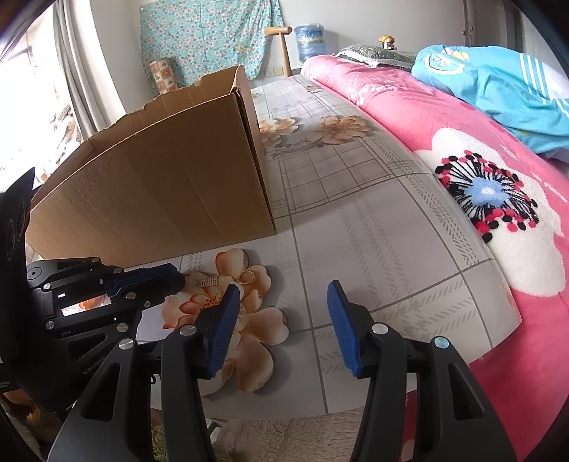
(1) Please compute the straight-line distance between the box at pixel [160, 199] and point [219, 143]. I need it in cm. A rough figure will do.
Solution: about 6 cm
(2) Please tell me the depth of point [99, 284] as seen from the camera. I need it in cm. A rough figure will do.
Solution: about 11 cm
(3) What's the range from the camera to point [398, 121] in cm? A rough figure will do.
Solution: about 25 cm
